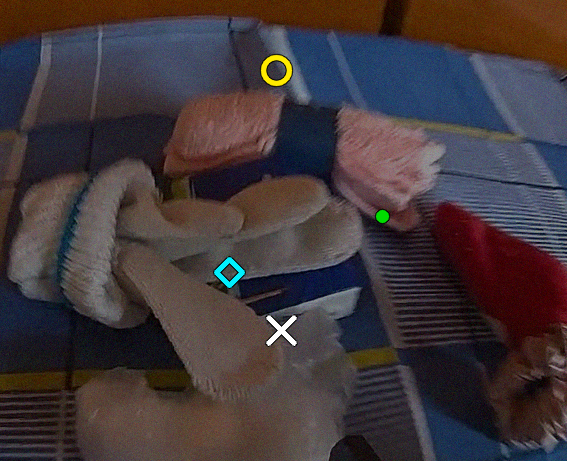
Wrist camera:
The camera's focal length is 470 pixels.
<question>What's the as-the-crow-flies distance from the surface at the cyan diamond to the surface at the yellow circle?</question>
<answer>About 180 millimeters</answer>
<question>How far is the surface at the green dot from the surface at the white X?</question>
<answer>About 82 millimeters</answer>
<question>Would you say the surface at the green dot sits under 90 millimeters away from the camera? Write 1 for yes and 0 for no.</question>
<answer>0</answer>
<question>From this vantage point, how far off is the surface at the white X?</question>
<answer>About 154 millimeters</answer>
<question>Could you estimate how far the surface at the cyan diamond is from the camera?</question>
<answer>About 157 millimeters</answer>
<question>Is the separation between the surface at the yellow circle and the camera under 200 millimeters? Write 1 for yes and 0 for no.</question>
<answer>0</answer>
